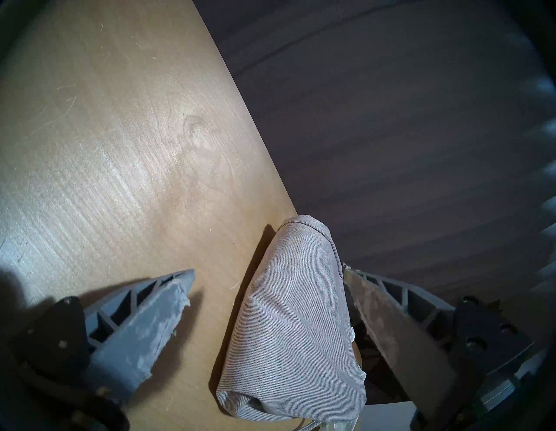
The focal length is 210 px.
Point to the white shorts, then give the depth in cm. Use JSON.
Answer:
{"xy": [357, 375], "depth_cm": 27.4}

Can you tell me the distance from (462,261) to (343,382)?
1237 millimetres

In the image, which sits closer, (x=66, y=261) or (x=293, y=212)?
(x=66, y=261)

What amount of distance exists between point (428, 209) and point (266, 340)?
1045mm

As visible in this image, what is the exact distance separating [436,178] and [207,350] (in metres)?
1.06

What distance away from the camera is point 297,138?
899mm

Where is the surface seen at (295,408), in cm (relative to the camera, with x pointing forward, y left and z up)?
(16.4, -2.0, -17.5)

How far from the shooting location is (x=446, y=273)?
106.6 cm

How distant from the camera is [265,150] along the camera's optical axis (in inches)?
16.06

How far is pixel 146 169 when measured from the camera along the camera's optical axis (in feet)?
0.54

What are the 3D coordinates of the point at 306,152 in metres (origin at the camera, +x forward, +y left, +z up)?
(0.920, -0.145, 0.271)

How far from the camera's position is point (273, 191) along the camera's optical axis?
388mm

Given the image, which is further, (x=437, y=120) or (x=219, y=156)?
(x=437, y=120)

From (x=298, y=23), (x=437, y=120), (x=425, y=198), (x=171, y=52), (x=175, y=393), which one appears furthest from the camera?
(x=425, y=198)

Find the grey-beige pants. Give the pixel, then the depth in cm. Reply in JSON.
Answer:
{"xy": [288, 331], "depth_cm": 20.1}

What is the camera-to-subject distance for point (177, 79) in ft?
0.73

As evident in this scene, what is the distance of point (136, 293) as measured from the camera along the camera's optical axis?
0.08m

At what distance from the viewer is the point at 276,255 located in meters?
0.25

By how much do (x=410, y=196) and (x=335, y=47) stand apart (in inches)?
27.40
